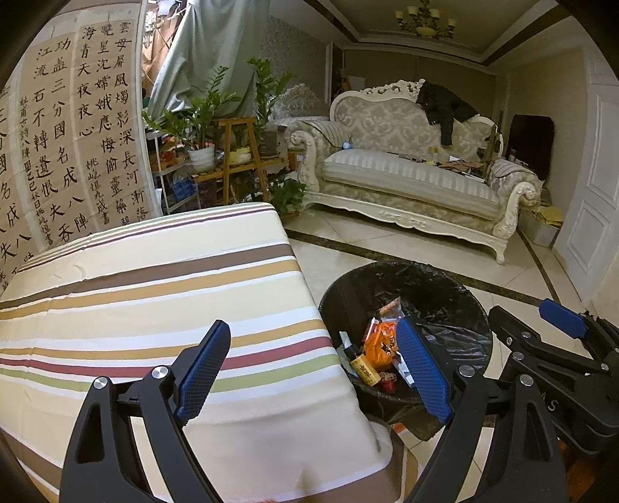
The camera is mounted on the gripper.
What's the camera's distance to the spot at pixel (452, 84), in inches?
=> 118.9 in
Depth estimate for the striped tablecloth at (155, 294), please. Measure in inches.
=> 9.4 in
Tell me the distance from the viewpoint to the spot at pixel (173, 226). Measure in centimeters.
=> 37.6 cm
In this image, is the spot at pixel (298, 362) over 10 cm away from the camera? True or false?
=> True
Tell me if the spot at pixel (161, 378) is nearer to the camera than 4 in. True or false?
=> True
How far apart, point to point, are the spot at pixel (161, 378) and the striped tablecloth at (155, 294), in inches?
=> 9.0 in
